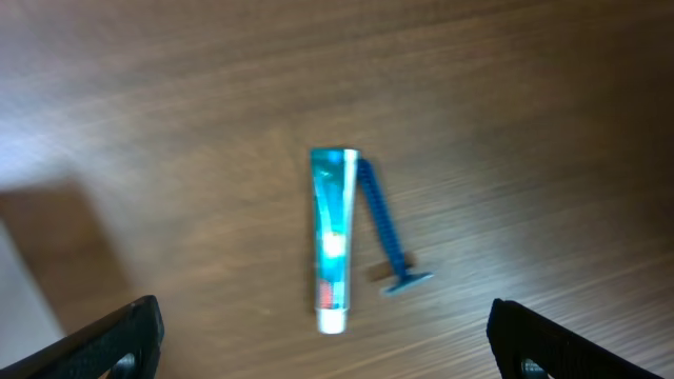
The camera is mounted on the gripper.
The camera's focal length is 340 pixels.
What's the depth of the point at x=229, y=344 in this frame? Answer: 27.6 cm.
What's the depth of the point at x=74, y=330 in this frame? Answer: 25.3 cm.
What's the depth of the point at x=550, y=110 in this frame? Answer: 27.9 cm.
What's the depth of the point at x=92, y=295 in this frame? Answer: 24.9 cm.
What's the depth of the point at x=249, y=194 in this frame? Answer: 25.3 cm.
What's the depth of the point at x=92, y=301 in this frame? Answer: 25.0 cm.
